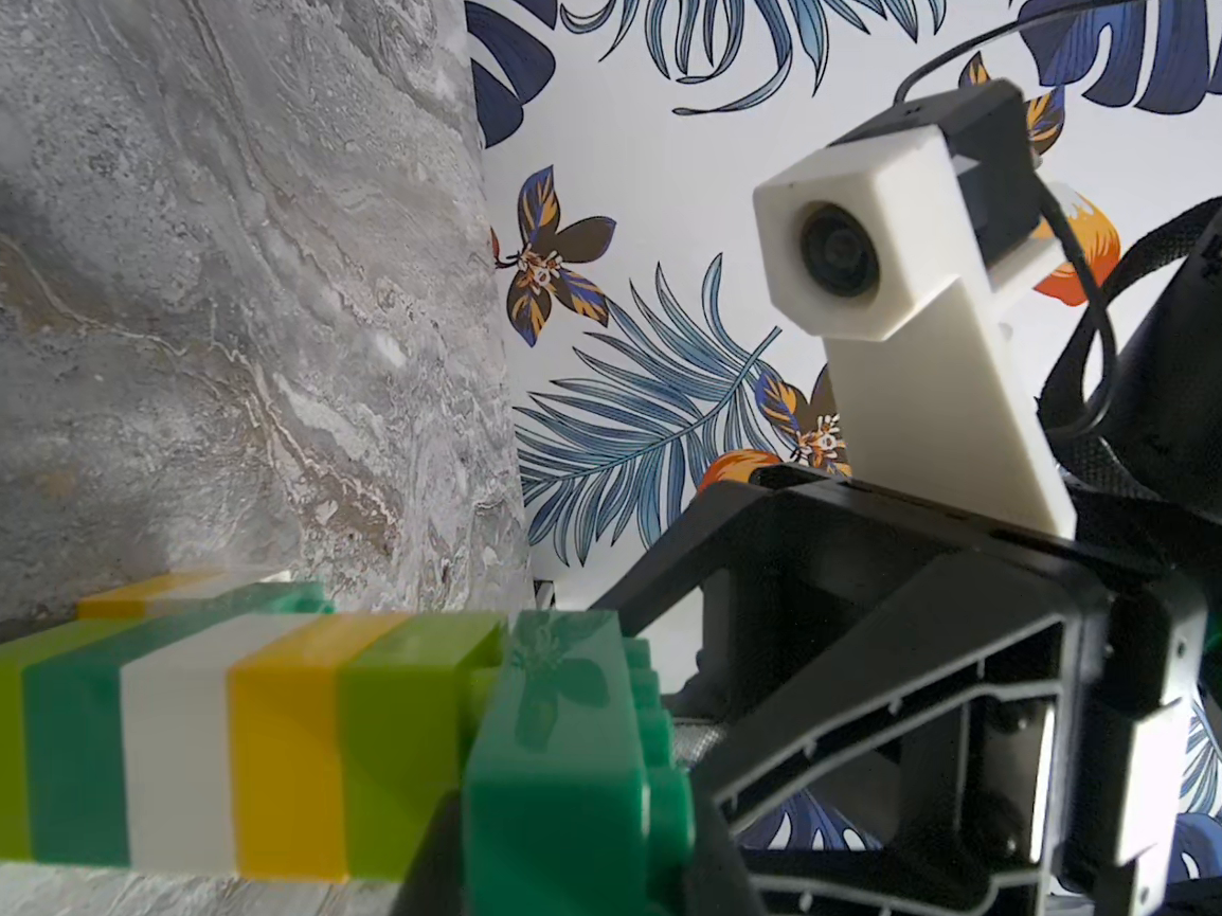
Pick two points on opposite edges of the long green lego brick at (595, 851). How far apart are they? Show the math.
Actual size ≈ 2.4 cm
Edges: (464, 851), (690, 851)
Size in pixels = 690 − 464 = 226 px
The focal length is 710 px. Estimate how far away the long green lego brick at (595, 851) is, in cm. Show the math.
Depth = focal length × actual size ÷ size in pixels = 710 × 2.4 ÷ 226 = 7.5 cm
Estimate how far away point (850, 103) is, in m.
0.535
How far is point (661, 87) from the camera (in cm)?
54.8
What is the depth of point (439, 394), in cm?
40.7
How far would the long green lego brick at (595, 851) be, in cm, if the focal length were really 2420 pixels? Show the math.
Depth = focal length × actual size ÷ size in pixels = 2420 × 2.4 ÷ 226 = 25.7 cm
